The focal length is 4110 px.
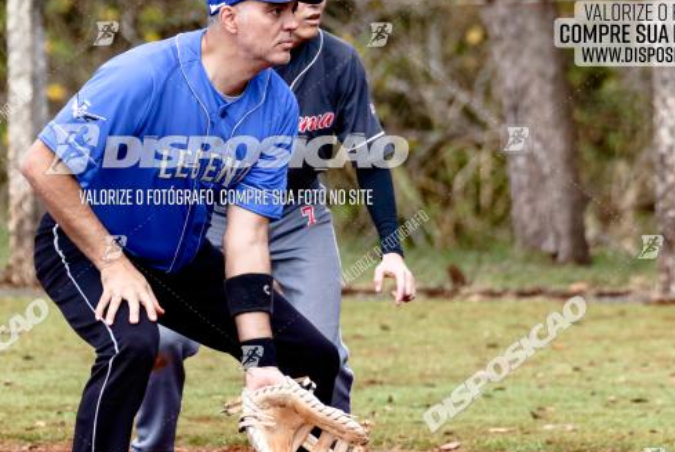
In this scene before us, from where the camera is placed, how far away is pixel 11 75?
1132 inches

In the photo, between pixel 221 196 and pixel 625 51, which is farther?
pixel 625 51

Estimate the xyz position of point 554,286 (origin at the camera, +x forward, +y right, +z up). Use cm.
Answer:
(2993, 157, -44)

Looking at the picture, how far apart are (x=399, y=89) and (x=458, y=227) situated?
131cm

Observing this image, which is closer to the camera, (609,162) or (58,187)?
(58,187)

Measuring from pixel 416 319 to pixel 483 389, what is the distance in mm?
4664

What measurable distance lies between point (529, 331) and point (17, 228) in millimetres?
4671

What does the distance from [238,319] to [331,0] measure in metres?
19.2

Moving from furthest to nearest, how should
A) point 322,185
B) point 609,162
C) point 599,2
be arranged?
1. point 609,162
2. point 599,2
3. point 322,185

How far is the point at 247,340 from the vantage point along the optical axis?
41.8 ft

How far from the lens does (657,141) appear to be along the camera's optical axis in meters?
28.8

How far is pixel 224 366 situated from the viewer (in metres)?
24.0

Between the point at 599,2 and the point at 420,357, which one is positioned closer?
the point at 420,357

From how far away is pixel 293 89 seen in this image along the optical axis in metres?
15.4

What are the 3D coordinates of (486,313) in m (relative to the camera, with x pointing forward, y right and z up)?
(27.26, 0.99, -0.58)

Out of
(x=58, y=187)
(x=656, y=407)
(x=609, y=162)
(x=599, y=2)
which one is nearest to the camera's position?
(x=58, y=187)

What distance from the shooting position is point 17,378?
889 inches

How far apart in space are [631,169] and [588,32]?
4.97 m

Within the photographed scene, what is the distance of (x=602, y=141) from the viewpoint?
35.2 meters

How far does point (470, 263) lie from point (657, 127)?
11.0ft

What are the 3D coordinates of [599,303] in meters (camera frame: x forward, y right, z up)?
(28.28, 1.80, -0.53)

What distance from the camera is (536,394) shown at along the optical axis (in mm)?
21839

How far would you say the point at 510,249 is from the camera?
33296 mm
